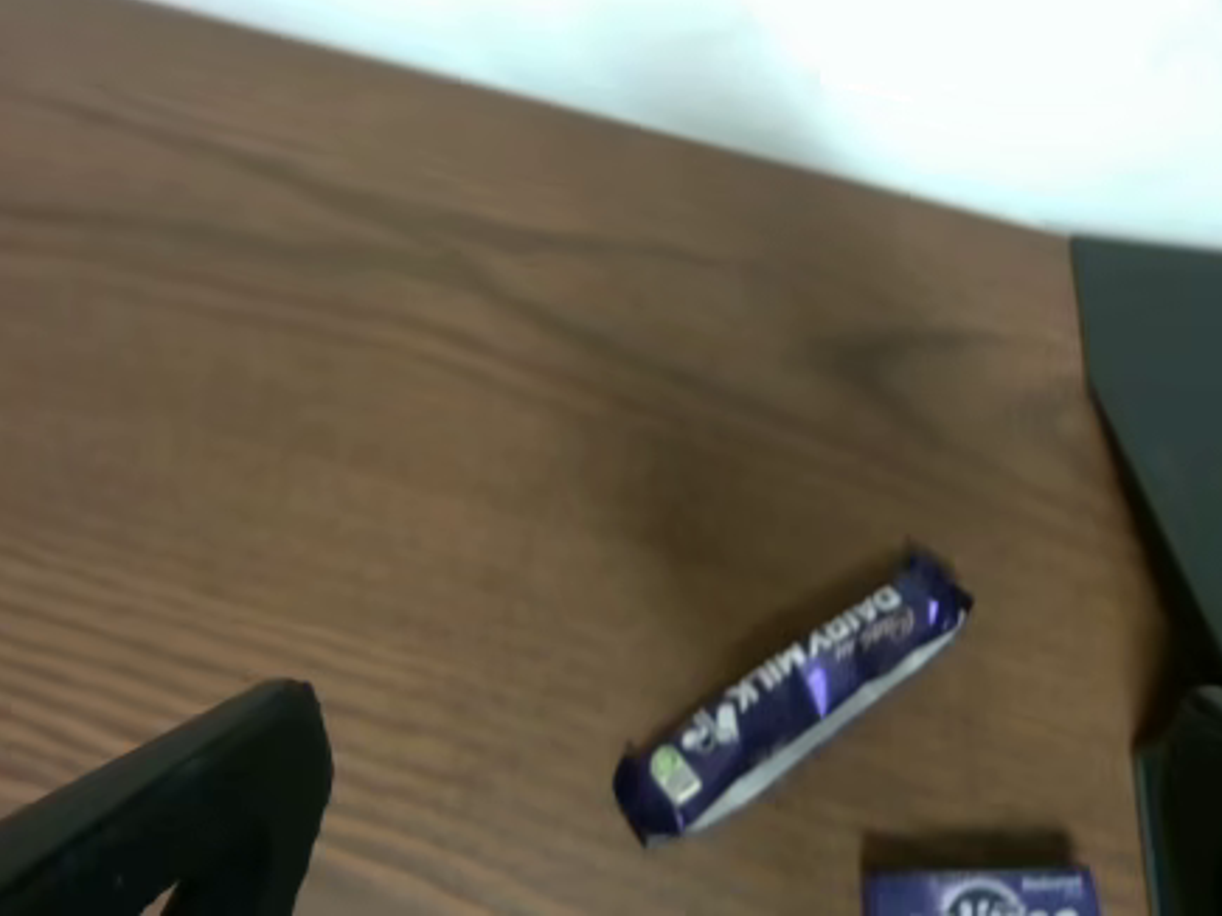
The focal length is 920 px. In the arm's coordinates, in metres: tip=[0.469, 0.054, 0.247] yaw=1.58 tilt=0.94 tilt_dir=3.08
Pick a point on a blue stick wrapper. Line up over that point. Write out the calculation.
Blue stick wrapper: pixel (684, 779)
Spot straight below the gripper: (660, 833)
Error right in the image: about 0.006 m
Error up in the image: about 0.016 m
Image right, in the arm's axes = (cos(yaw), sin(yaw)) = (cos(1.58), sin(1.58)) = (-0.009, 1.000)
Image up, in the arm's axes = (-sin(yaw), cos(yaw)) = (-1.000, -0.009)
Move = error right * image right + error up * image up = 0.006 * (-0.009, 1.000) + 0.016 * (-1.000, -0.009) = (-0.016, 0.006) m
Goal = tip + move = (0.469, 0.054) + (-0.016, 0.006) = (0.453, 0.060) m
Length of the move = sqrt((-0.016)^2 + 0.006^2) = 0.017 m
Lined up before moving (within 0.02 m)? 0.017 < 0.02, so yes
